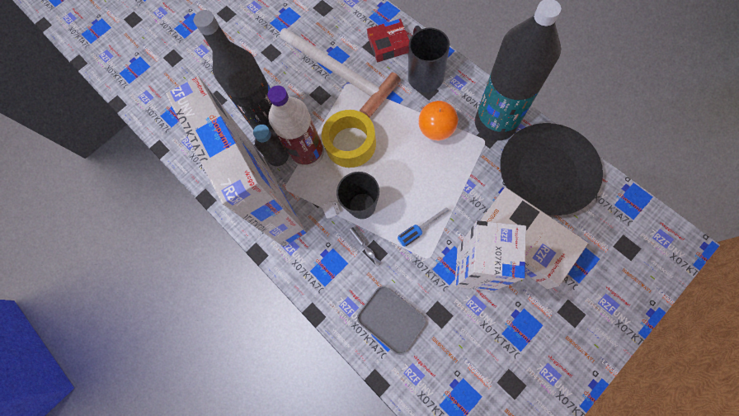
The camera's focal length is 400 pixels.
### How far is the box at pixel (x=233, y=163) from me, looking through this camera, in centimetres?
~53.4 centimetres

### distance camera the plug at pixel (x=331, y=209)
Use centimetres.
~79.8 centimetres

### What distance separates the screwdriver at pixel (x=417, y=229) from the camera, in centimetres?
~75.9 centimetres

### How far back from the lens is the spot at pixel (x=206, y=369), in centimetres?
~147.7 centimetres

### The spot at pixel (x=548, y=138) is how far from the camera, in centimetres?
~80.9 centimetres

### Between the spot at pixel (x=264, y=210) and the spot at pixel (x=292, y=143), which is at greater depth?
the spot at pixel (x=292, y=143)

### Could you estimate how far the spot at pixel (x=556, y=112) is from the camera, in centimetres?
~166.7 centimetres

